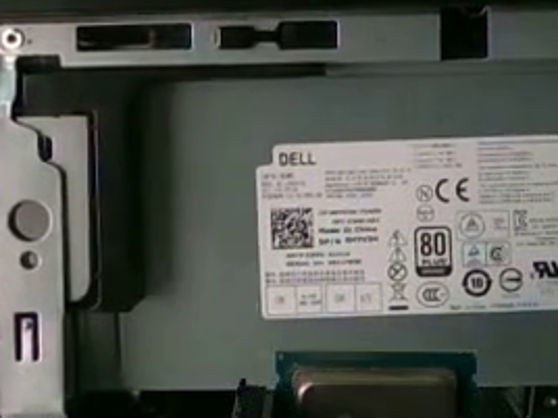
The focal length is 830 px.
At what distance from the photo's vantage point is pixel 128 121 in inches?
7.68

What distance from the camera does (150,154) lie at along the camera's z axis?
0.665 feet

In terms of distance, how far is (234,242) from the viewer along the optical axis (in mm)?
205

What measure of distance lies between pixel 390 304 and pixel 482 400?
56 millimetres

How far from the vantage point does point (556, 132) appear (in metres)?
0.19

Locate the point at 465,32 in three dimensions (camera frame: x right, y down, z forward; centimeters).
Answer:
(4.3, -4.1, 18.4)

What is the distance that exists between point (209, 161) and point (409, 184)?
1.92 inches

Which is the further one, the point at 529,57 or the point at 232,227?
the point at 232,227

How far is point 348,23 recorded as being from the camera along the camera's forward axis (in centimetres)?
18.5

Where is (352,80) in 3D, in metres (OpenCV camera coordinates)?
(0.018, -0.031, 0.196)

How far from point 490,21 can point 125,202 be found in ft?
0.31

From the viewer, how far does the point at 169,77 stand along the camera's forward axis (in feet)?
0.65

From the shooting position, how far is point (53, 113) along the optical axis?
191 millimetres

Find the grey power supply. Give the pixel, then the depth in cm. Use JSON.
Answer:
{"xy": [384, 221], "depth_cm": 20.1}

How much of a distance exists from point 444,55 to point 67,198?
0.09m

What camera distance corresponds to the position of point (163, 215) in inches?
8.07
